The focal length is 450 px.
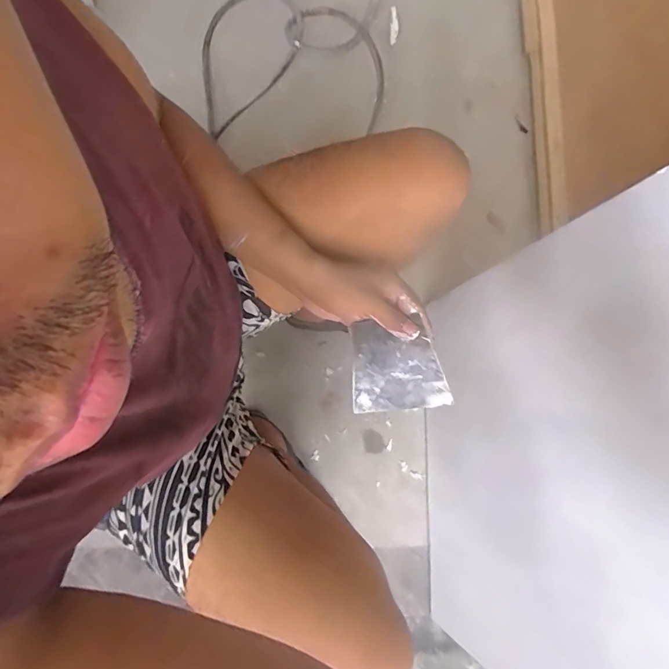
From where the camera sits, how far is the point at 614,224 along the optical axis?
0.507 metres

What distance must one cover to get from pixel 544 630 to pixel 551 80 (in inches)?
42.82

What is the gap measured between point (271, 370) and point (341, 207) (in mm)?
515

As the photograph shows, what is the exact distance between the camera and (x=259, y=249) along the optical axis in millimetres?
460

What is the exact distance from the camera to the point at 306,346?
0.937 metres

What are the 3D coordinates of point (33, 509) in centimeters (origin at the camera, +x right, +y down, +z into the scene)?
(-12.6, 7.3, 18.9)

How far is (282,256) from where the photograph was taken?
447 millimetres

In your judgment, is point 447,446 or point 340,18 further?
point 340,18

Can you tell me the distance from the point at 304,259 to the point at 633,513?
424 mm

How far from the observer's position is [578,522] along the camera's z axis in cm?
52.6

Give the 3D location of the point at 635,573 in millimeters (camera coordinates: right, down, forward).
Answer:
(299, 237, 448)

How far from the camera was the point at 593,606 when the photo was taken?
0.482 m

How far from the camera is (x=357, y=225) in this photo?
0.493 meters

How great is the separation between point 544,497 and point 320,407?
0.455 meters

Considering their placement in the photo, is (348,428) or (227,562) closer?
(227,562)

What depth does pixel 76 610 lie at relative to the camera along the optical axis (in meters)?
0.198

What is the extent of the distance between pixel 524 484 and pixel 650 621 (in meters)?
0.207

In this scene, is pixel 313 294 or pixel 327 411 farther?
pixel 327 411

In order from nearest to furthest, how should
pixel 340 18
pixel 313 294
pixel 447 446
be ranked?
pixel 313 294
pixel 447 446
pixel 340 18

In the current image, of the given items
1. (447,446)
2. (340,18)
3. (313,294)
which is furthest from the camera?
(340,18)

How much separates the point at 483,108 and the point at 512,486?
90.0cm

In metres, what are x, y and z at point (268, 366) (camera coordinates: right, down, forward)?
(-0.138, 0.066, 0.937)

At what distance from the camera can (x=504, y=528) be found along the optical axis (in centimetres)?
64.7
